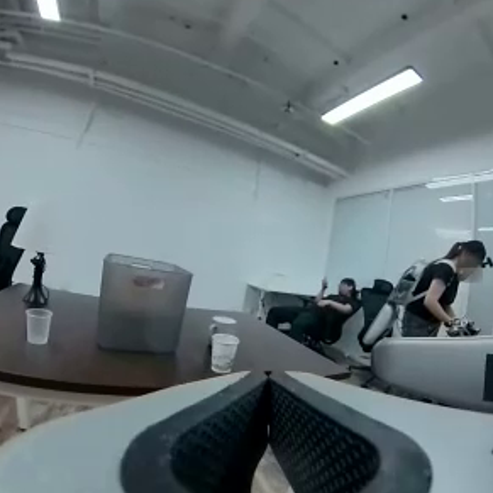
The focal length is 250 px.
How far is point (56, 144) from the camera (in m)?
2.470
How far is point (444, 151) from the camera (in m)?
2.616
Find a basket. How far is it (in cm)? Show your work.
Position in the image: (143, 304)
Edge pixels: (98, 300), (183, 310)
Size in the image = sqrt((183 - 98)^2 + (310 - 300)^2) = 86 px
True size ≈ 22.3 cm
Distance = focal length * true size / size in the image = 250 * 22.3 / 86 = 64.8 cm
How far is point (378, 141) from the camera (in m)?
3.549
